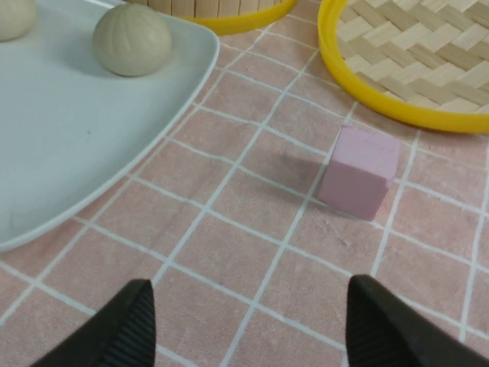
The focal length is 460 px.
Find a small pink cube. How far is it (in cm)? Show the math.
Location: (362, 166)
Edges: (345, 212), (375, 133)
Span in pixels = √((375 − 345)² + (212 − 133)²) = 85 px
Real span ≈ 4.8 cm
Distance from the camera = focal length × real span / span in pixels = 460 × 4.8 / 85 = 26.0 cm
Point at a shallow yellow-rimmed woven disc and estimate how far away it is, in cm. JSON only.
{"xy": [437, 60], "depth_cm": 36.5}
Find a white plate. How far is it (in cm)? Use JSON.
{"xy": [25, 128], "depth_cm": 28.2}
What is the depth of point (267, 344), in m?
0.211
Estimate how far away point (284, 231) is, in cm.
25.5
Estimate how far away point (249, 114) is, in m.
0.318
